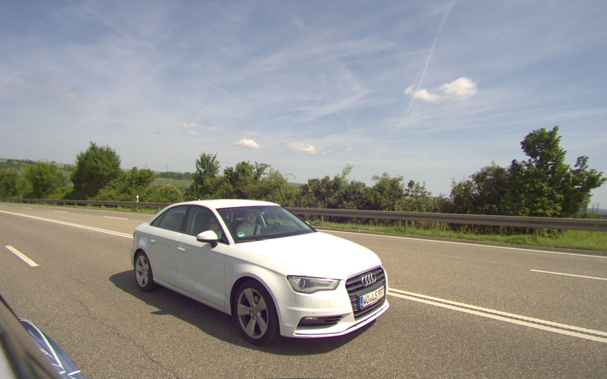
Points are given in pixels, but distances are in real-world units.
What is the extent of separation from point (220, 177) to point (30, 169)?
46725mm

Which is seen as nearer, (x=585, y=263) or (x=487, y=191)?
(x=585, y=263)

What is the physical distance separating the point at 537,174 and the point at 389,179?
604 centimetres

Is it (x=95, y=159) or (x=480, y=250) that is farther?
(x=95, y=159)

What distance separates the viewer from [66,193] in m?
49.1

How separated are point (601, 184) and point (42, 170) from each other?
226 feet

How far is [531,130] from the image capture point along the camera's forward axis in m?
11.6

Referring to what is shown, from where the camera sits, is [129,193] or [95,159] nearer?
[129,193]

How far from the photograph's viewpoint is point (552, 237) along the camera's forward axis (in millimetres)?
10688

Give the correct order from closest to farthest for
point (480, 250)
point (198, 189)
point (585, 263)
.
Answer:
point (585, 263)
point (480, 250)
point (198, 189)

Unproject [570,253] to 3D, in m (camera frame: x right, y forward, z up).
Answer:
(6.96, 8.09, -1.63)

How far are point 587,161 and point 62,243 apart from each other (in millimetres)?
17830

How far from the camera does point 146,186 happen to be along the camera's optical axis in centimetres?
3616

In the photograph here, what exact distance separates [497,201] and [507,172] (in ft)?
4.12

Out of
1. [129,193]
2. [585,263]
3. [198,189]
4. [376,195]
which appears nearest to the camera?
[585,263]

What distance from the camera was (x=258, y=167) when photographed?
23.8 m

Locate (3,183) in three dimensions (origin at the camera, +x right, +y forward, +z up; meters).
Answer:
(-61.42, 65.73, 1.00)

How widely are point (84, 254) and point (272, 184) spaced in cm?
1382

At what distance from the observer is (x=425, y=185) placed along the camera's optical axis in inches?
590

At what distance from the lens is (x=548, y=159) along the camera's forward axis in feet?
37.6

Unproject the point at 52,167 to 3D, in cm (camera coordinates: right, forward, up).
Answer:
(-4397, 5629, 360)

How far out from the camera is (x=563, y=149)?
10.9 meters

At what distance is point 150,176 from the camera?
3661cm
